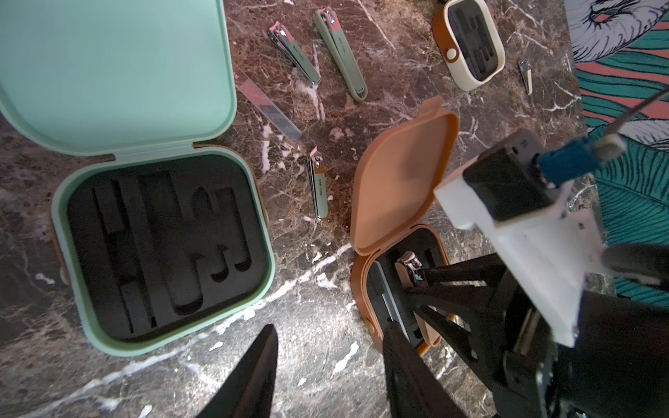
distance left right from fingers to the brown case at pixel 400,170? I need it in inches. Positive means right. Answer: 2.1
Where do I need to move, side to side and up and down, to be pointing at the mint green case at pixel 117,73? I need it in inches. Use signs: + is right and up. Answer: (-4.4, 3.5)
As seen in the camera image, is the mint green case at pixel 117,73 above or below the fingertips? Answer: above
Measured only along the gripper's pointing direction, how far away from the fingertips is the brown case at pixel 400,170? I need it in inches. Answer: 4.2
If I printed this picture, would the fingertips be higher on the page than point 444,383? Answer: yes
